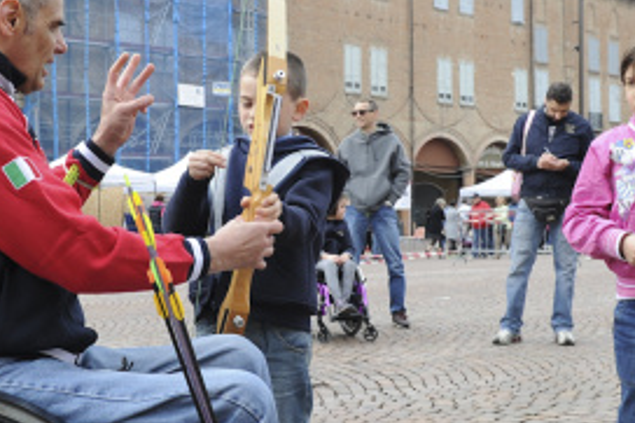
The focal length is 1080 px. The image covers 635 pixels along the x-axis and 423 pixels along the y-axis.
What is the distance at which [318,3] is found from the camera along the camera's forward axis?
38.6 meters

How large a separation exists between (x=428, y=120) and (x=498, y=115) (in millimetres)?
4098

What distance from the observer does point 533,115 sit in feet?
30.3

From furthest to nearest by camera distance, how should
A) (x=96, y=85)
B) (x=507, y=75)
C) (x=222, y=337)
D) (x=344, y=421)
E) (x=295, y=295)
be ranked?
1. (x=507, y=75)
2. (x=96, y=85)
3. (x=344, y=421)
4. (x=295, y=295)
5. (x=222, y=337)

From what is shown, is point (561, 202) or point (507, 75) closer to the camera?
point (561, 202)

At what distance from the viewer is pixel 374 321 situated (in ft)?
36.4

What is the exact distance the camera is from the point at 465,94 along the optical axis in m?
43.8

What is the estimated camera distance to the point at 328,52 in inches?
1526

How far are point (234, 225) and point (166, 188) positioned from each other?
2265cm

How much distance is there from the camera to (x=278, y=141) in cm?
322

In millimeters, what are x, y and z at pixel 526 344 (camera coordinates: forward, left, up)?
(9075, -1739, -1109)

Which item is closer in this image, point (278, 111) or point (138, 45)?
point (278, 111)

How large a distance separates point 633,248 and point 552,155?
5.64 metres

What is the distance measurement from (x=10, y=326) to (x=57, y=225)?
0.97ft

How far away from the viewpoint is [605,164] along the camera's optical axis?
370 centimetres

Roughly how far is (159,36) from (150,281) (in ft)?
109

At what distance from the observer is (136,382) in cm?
237

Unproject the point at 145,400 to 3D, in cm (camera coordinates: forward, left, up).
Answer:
(230, 37, -40)

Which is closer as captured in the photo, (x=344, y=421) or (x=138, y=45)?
(x=344, y=421)

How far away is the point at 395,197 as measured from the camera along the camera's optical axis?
983 cm

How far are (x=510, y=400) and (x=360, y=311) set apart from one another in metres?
2.99

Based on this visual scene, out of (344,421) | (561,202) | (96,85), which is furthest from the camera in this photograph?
(96,85)

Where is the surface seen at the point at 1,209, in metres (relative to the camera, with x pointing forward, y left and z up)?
(2.25, 0.67, 0.00)
